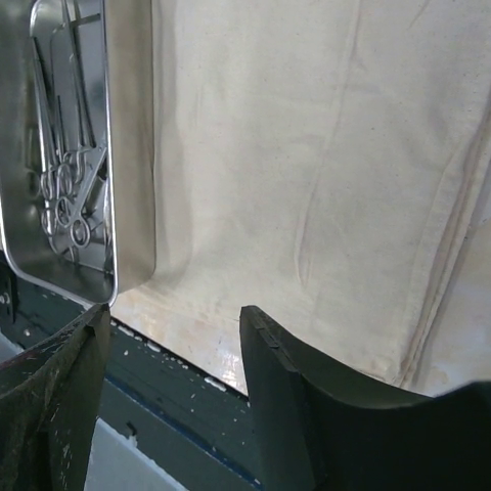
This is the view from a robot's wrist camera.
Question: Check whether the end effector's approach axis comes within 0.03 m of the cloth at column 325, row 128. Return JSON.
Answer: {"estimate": false}

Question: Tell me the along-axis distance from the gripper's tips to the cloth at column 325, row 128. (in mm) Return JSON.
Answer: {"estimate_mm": 92}

